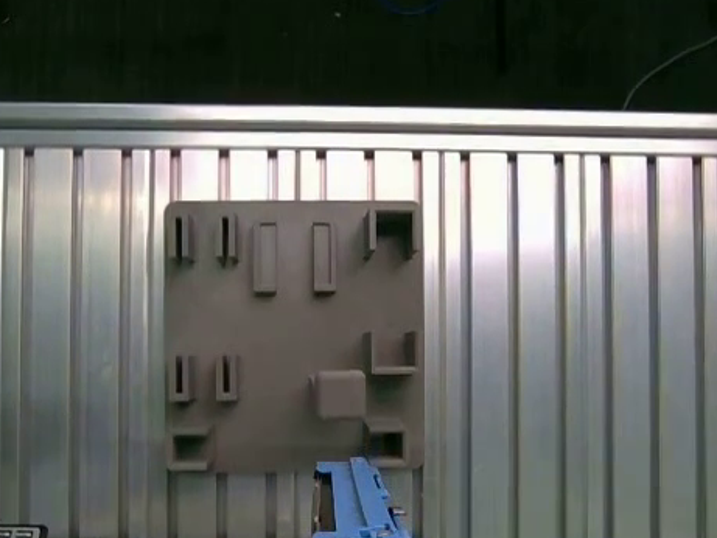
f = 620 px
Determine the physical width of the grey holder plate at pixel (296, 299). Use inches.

7.9 in

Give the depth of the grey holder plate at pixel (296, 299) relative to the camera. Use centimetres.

48.9 cm

